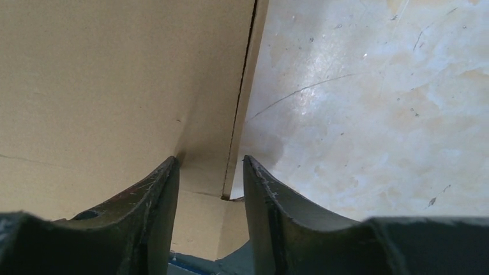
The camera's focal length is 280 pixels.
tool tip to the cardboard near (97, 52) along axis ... 4 cm
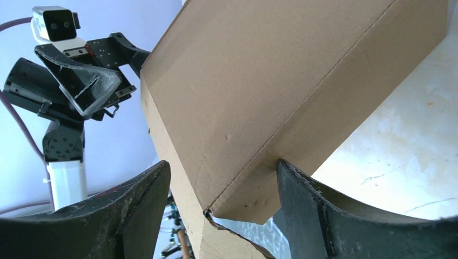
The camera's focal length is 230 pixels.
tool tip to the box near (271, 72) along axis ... 4 cm
